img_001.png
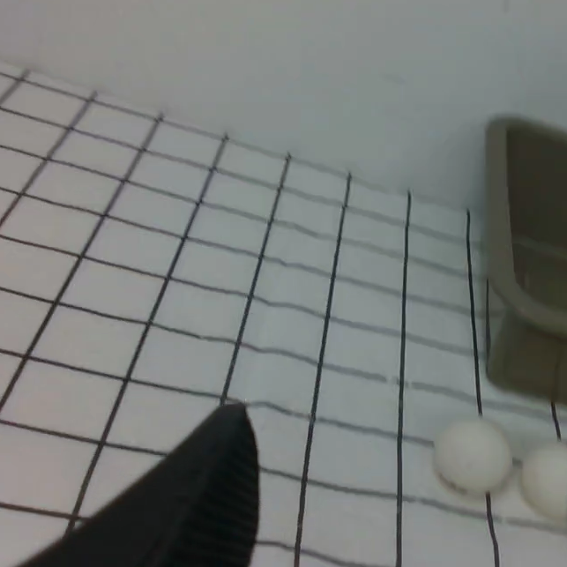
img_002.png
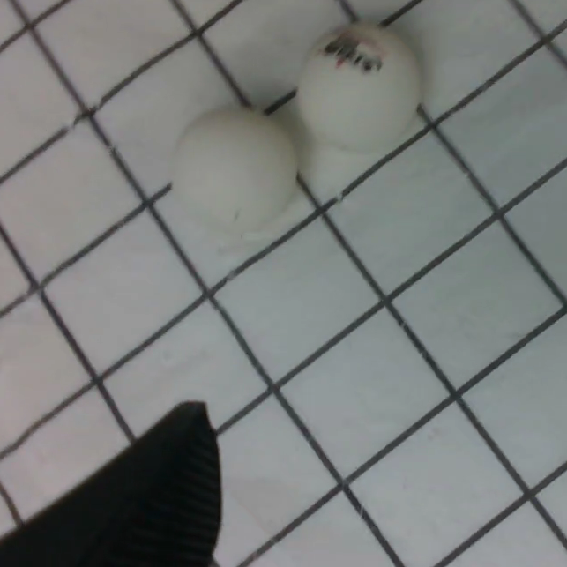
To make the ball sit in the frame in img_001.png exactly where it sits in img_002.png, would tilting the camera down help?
yes
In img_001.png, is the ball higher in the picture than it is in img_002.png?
no
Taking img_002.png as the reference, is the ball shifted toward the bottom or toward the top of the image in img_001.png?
toward the bottom
